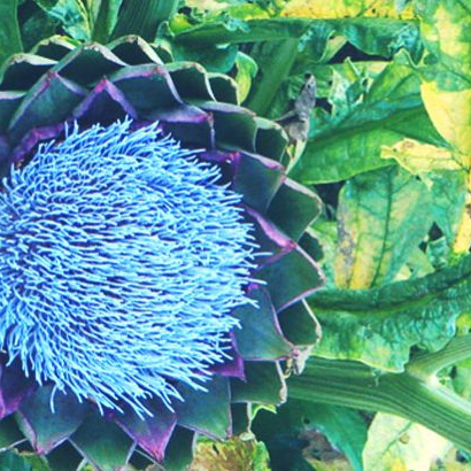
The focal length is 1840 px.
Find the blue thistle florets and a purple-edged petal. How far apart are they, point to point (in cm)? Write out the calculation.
Blue thistle florets: at (113, 265), depth ≈ 51.1 cm
Purple-edged petal: at (46, 105), depth ≈ 50.0 cm
Offset in the image plane ≈ 4.7 cm
Depth offset = 51.1 - 50.0 = 1.1 cm
Total distance = √(offset in the image plane² + depth offset²) = √(4.7² + 1.1²) = 4.8 cm
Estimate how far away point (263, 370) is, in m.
0.53
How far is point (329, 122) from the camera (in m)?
0.59
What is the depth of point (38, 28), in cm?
59.6
